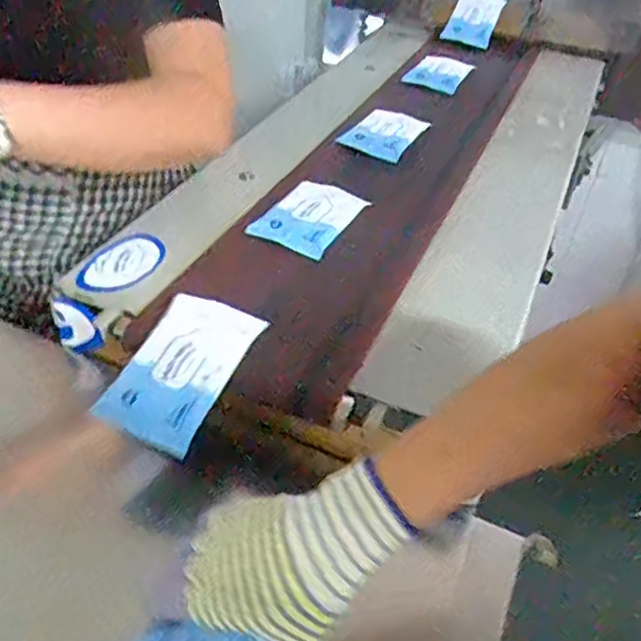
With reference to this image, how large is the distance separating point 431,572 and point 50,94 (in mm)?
698

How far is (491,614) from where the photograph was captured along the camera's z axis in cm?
57.3

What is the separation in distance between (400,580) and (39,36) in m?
0.717

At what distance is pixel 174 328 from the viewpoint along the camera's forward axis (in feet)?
1.834

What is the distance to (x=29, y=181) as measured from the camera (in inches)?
33.96

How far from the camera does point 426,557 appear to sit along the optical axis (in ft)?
1.904

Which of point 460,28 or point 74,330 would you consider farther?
point 460,28

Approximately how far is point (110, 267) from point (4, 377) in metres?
0.711

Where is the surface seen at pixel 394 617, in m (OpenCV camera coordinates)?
(0.068, 0.272, 0.598)

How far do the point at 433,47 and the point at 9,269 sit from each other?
3.737 feet

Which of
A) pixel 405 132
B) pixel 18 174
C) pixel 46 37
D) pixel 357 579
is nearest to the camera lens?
pixel 357 579

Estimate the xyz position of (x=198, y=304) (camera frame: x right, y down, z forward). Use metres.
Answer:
(-0.109, -0.014, 0.582)

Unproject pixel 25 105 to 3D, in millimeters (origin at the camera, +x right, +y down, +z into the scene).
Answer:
(-365, -267, 806)

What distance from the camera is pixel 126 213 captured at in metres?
0.923

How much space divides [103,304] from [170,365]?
0.134 metres

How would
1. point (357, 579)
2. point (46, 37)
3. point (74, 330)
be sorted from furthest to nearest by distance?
point (46, 37), point (74, 330), point (357, 579)

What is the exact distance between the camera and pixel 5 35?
76.1cm

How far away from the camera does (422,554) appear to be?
0.581 m

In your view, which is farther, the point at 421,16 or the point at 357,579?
the point at 421,16

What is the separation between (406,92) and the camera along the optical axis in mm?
1302

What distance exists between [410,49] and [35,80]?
113.9 centimetres

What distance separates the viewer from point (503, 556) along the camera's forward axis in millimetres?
552

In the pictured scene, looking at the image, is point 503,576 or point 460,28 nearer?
point 503,576
